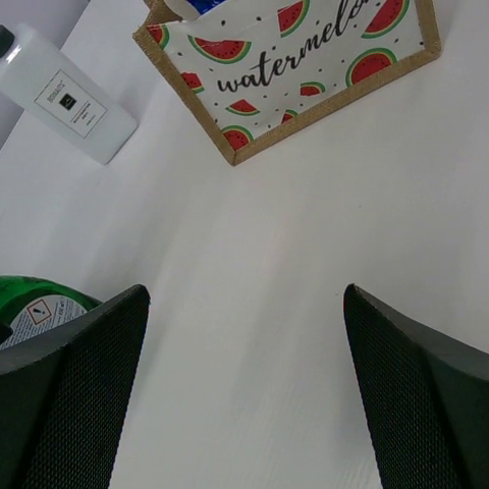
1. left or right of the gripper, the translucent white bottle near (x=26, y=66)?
left
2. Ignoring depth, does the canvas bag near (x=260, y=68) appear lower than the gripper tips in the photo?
no
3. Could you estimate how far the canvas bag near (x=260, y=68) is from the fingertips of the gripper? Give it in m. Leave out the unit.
0.244
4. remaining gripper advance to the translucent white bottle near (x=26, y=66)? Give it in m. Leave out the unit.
0.322
